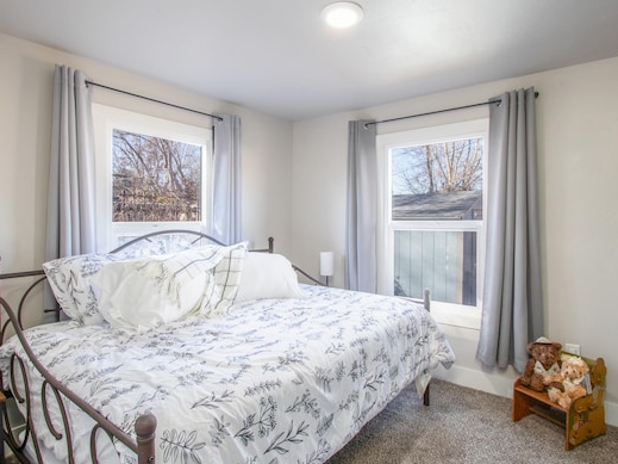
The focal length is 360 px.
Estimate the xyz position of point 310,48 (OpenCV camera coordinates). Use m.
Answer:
(0.01, -1.15, 2.22)

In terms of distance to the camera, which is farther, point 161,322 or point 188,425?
point 161,322

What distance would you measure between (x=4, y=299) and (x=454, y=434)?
2776 mm

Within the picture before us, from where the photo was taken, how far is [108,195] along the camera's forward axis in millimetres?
2541

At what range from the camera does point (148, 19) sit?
1921 mm

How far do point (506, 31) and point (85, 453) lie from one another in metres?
2.77

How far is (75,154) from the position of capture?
2.24m

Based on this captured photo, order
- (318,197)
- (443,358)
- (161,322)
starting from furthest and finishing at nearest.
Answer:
(318,197) → (443,358) → (161,322)

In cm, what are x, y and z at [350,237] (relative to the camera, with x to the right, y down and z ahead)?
(41, 6, 345)

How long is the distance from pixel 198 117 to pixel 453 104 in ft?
7.18

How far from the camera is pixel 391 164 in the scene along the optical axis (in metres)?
3.41

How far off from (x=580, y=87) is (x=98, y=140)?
11.1 feet

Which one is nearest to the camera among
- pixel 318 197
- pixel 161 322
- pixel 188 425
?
pixel 188 425

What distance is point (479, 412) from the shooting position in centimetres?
252

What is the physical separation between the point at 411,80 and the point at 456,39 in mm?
663

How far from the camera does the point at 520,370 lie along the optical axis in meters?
2.63

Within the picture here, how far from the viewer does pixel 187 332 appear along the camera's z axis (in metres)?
1.89

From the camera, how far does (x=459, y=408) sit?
2.58m

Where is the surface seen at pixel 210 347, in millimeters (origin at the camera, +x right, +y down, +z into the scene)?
(-455, 532, 1652)

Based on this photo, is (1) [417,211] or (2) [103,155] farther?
(1) [417,211]

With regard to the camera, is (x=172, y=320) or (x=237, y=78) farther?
(x=237, y=78)

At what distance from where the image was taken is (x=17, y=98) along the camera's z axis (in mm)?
2114

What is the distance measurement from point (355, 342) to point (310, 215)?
222 centimetres
